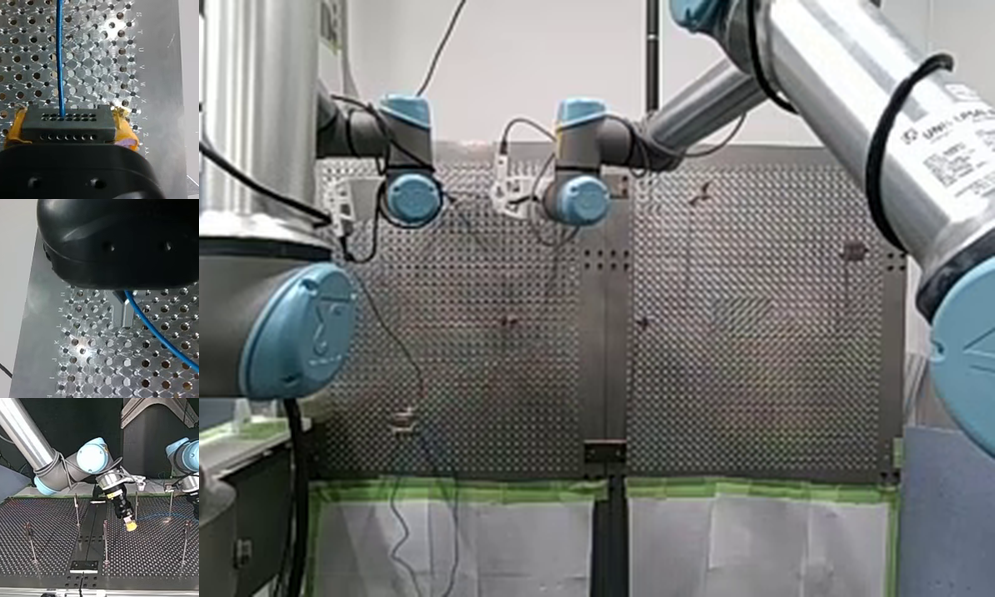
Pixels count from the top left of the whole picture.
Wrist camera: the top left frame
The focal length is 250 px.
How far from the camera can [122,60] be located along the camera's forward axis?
0.998 ft

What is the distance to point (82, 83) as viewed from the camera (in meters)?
0.294

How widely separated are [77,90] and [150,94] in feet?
0.295

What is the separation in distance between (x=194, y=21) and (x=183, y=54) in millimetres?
44

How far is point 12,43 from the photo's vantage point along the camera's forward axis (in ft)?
0.900

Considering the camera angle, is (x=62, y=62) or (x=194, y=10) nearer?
(x=62, y=62)

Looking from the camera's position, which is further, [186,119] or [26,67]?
[186,119]

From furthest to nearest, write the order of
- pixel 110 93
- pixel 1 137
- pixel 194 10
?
pixel 194 10, pixel 110 93, pixel 1 137

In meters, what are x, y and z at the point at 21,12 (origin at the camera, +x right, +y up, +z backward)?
(-0.087, 0.097, -0.275)

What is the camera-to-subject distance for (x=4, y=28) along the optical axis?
273mm

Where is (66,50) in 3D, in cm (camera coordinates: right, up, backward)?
(-3.8, 5.7, -28.8)

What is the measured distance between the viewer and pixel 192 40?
345 millimetres

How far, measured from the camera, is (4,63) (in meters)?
0.273

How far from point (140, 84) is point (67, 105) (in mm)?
92

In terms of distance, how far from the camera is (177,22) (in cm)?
32.0

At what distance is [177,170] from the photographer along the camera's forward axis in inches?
12.89
